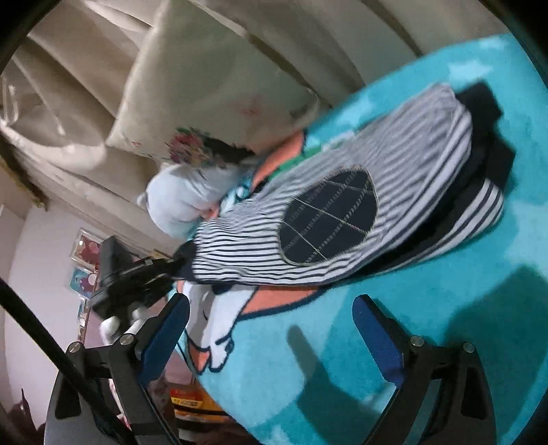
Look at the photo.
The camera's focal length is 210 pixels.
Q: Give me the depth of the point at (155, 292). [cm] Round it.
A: Approximately 29 cm
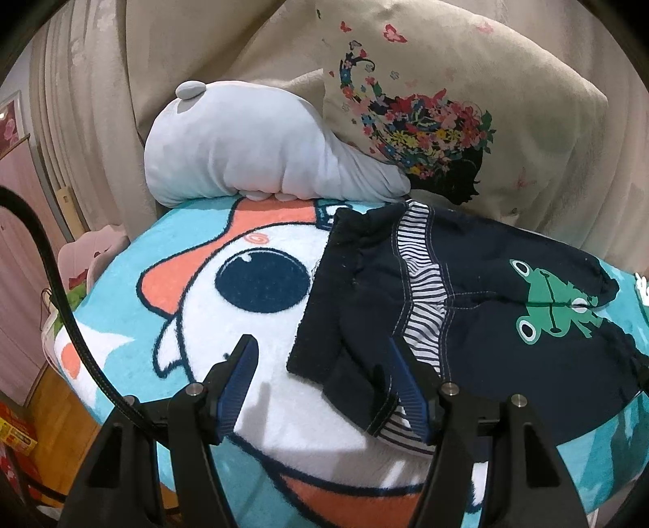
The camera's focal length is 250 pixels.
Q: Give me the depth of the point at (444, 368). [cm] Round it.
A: Approximately 16 cm
